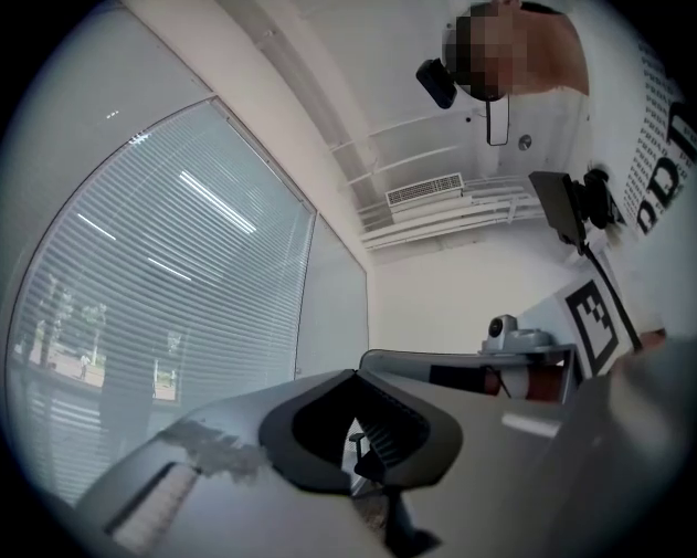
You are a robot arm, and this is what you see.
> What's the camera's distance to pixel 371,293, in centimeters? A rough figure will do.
227
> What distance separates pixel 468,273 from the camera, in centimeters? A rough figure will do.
192
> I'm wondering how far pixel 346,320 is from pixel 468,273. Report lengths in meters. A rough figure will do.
1.73
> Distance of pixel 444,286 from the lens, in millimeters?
1989
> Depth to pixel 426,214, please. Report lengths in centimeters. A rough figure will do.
206
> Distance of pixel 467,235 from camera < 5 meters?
Yes.
